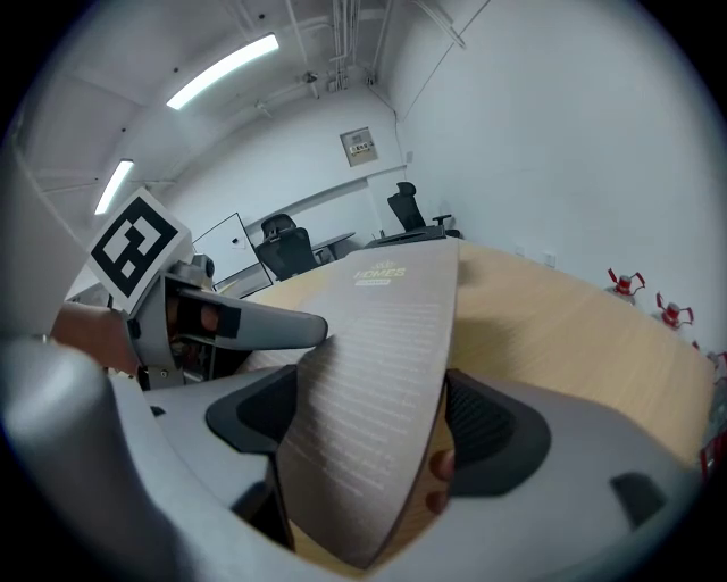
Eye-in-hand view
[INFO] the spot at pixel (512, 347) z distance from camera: 0.15 m
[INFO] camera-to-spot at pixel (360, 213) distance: 2.62 m
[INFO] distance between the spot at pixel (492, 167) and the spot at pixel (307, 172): 2.38 m
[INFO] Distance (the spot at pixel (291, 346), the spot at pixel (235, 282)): 2.95 m
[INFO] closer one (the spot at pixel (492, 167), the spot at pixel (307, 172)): the spot at pixel (492, 167)
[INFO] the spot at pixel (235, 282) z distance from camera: 2.24 m
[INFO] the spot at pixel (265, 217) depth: 2.41 m
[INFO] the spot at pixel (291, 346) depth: 0.11 m
